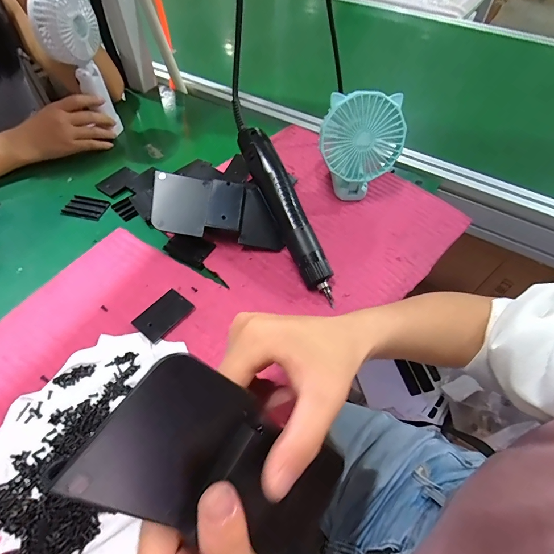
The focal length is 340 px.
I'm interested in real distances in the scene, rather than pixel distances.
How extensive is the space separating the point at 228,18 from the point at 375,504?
156.9cm

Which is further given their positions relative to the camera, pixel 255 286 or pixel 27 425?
pixel 255 286

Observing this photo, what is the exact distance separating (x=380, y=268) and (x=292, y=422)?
0.265 m

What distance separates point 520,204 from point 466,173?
85 millimetres

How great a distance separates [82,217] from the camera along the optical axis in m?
0.458

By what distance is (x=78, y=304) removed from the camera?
1.210 feet

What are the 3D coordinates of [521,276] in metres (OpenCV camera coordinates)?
(0.603, -0.001, 0.848)

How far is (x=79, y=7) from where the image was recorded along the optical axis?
0.443m

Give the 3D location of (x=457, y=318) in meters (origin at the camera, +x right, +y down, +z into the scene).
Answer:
(0.173, 0.039, 0.329)

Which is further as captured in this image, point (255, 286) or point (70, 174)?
point (70, 174)

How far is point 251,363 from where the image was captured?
0.189m

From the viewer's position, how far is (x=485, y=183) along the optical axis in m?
0.499

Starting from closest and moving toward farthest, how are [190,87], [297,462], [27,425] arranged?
[297,462], [27,425], [190,87]

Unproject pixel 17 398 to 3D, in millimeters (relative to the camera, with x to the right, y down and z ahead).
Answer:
(-233, 109, 309)

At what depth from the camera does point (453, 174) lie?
0.517 metres

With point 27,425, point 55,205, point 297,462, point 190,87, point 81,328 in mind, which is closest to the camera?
point 297,462

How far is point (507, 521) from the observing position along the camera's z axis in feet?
0.755

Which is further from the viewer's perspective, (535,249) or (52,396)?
(535,249)

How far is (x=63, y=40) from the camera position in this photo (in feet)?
1.428

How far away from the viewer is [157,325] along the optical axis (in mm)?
352

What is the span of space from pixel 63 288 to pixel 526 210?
1.961 ft

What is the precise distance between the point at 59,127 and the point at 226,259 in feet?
1.090

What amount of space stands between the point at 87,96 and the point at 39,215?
18.9cm
